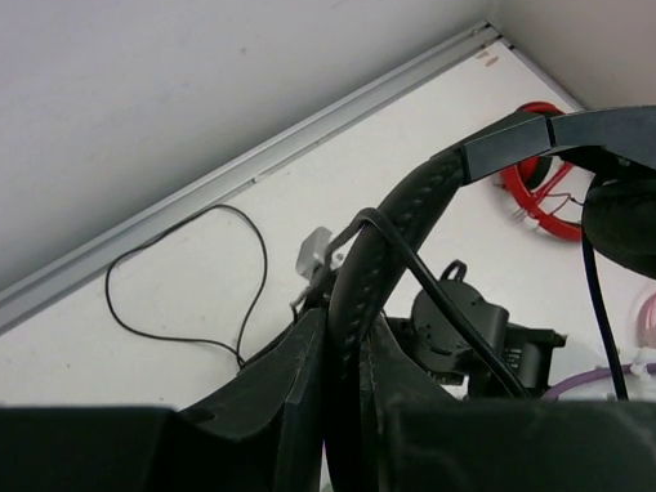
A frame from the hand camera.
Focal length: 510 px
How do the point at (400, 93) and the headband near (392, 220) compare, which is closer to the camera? the headband near (392, 220)
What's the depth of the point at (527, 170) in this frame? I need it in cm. ~65.1 cm
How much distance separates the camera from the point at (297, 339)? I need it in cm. ~11.8 cm
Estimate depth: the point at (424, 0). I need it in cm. ~74.6 cm
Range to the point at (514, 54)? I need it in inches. ~32.7 in
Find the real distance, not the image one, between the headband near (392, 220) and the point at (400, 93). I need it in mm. ~707 mm
